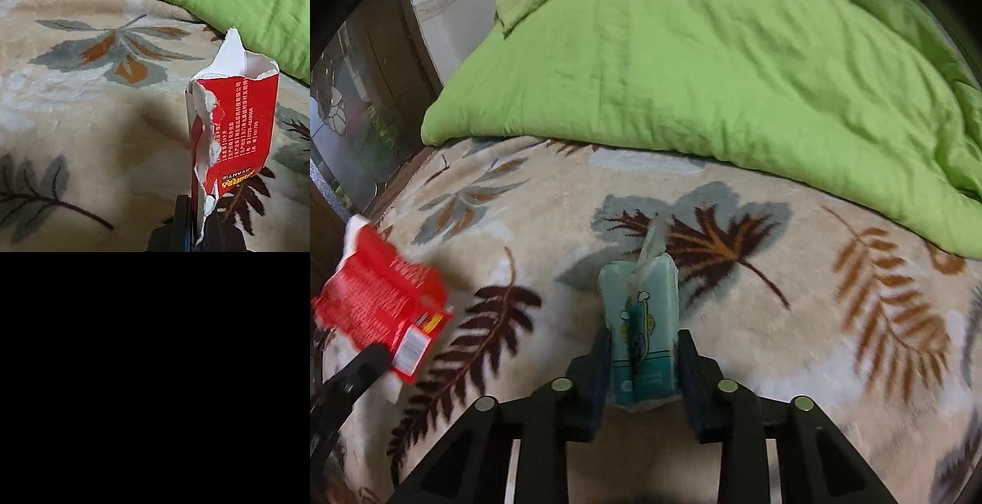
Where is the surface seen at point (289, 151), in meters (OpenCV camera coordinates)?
(0.126, 0.025, 0.243)

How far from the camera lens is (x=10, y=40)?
0.237 meters

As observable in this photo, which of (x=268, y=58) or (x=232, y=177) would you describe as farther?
(x=232, y=177)

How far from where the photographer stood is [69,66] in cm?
23.7

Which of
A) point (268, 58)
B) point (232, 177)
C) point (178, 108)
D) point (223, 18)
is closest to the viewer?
point (268, 58)

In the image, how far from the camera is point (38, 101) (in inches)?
8.01

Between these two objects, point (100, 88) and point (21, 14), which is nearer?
point (100, 88)

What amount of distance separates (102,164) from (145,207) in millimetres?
38

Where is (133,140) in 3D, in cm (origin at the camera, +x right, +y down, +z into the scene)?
(-1.5, 1.0, 19.2)

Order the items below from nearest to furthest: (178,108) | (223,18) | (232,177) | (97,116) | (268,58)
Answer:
1. (268,58)
2. (232,177)
3. (97,116)
4. (178,108)
5. (223,18)

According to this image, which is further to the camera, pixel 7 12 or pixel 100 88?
pixel 7 12

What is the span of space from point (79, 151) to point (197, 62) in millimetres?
169

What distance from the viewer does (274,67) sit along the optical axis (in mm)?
114

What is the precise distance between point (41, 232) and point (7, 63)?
15.4 cm

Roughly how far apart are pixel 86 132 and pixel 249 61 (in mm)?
118

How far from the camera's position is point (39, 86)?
213mm

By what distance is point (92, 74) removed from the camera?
23.6cm

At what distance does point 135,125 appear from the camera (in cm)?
19.8

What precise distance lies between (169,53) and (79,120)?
5.33 inches

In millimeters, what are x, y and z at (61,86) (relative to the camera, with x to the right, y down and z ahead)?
(-76, -31, 217)

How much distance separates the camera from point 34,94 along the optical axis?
0.207 m

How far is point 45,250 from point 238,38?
0.479 feet

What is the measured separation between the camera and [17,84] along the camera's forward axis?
211 millimetres
